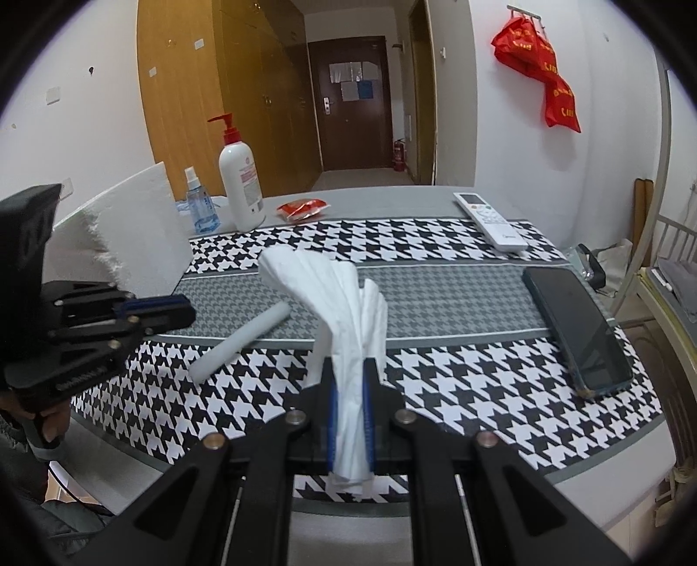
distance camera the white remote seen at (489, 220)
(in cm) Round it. 32 cm.
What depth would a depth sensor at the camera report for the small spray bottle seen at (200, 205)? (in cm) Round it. 41 cm.
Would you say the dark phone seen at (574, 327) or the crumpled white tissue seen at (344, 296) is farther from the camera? The dark phone.
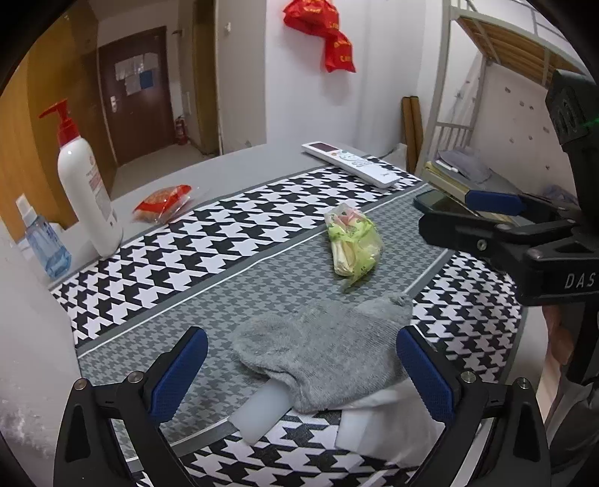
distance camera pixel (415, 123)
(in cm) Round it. 170 cm.
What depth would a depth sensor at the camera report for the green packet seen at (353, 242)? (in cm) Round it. 19 cm.
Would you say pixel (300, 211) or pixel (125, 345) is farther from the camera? Pixel (300, 211).
